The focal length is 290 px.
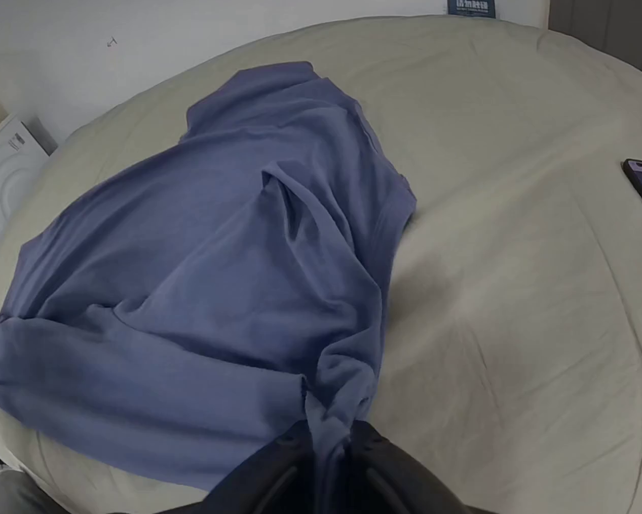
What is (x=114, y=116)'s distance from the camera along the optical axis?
0.721 meters

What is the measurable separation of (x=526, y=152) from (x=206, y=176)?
30.1cm

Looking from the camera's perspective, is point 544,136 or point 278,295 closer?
point 278,295

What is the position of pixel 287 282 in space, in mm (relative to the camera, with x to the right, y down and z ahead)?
(-20, 15, 173)

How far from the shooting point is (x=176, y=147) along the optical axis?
0.305 metres

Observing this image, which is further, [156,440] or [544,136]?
[544,136]

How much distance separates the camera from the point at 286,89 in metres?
0.315

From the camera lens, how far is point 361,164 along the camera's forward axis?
217 millimetres

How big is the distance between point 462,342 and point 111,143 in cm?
72.8

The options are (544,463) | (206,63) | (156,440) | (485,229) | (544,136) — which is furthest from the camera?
(206,63)

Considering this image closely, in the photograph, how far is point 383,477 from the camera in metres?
0.060

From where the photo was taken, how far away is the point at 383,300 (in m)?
0.156

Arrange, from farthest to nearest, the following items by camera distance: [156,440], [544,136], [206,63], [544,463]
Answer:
[206,63] > [544,136] > [156,440] > [544,463]

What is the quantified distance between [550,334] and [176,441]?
23.1 centimetres

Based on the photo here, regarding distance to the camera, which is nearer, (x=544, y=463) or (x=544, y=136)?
(x=544, y=463)

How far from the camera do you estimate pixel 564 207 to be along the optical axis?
17.2cm

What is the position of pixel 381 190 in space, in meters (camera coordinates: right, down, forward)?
(0.041, -0.047, 0.195)

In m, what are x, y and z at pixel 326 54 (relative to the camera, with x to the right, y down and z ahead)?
(0.004, -0.387, 0.467)

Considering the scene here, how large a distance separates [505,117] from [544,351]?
250 millimetres

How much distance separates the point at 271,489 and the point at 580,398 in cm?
16.5

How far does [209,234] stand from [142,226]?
10.0cm

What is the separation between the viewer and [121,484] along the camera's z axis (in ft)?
0.426

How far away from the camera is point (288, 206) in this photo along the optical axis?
20.2 centimetres
